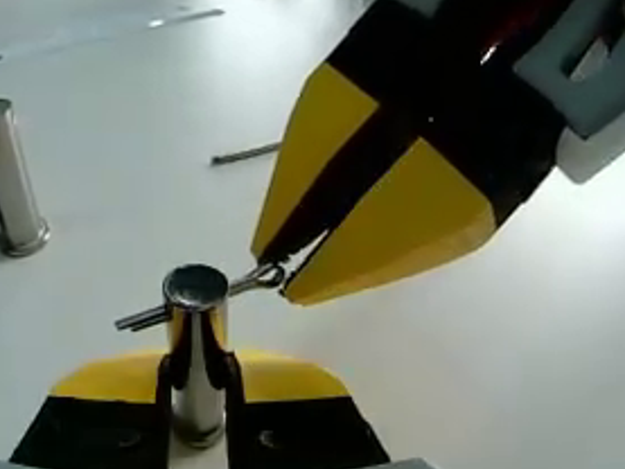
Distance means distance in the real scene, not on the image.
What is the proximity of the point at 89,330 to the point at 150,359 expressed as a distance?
0.232 ft

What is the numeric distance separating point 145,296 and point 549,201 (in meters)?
0.218

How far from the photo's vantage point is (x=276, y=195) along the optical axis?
10.8 centimetres

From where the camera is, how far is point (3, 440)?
0.115 metres

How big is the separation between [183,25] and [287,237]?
40.9 centimetres

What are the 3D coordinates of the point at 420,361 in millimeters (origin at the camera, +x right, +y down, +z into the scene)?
(40, 46, 166)

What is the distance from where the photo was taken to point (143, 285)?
0.176m

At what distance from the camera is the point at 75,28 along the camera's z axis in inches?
16.46

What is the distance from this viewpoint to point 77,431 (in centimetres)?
7.1

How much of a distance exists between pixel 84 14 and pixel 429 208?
52.4 centimetres

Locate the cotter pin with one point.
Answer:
(251, 280)

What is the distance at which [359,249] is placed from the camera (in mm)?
97

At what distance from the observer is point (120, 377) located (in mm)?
89

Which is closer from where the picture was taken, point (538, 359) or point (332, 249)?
point (332, 249)

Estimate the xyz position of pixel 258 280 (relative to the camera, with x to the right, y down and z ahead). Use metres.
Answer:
(-0.012, 0.011, 0.110)

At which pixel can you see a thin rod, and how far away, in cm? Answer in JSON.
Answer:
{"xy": [247, 154], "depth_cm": 25.4}

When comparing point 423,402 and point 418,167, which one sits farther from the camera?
point 423,402

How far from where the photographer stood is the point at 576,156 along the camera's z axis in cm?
8.7

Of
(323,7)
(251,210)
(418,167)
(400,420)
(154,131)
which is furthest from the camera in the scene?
(323,7)
